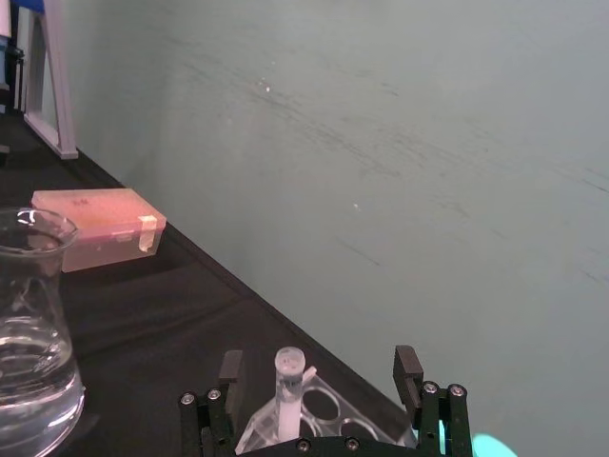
From the camera's viewpoint, is the spot at pixel (50, 293) closer in than the spot at pixel (321, 37)? Return a boolean.
true
What's the z-distance of the spot at pixel (424, 100) from the camera? Give it in millimetres. Use a full sentence.
Judging by eye, the spot at pixel (424, 100) is 663 mm from the camera.
Which one is more distant from the lens: the spot at pixel (430, 102) or the spot at pixel (101, 245)? Use a full sentence.
Of the spot at pixel (430, 102) and the spot at pixel (101, 245), the camera is farther from the spot at pixel (430, 102).
Measure the spot at pixel (321, 37) to the spot at pixel (430, 102), straight line. Give it in millimetres. Use a full sentence.
Between the spot at pixel (321, 37) and the spot at pixel (430, 102), the distance is 264 mm.
I'd like to know the distance between the spot at pixel (101, 245) and the spot at pixel (50, 293). Give it in millimetres. Use a full sentence.
The vector from the spot at pixel (101, 245) to the spot at pixel (50, 293) has a length of 201 mm.
Give me the depth of the spot at pixel (372, 92). Give it in millimetres. Use a full sentence.
The camera depth at the spot at pixel (372, 92) is 712 mm.
Find the distance between the spot at pixel (478, 224) and the camera. Give it in millimetres. Use a full sentence.
Relative to the camera, the spot at pixel (478, 224) sits at a depth of 644 mm.
What's the 3D distance the spot at pixel (478, 224) to the spot at pixel (424, 100)? Give it in millimetres. Use a full sentence.
The spot at pixel (478, 224) and the spot at pixel (424, 100) sit about 237 mm from each other.
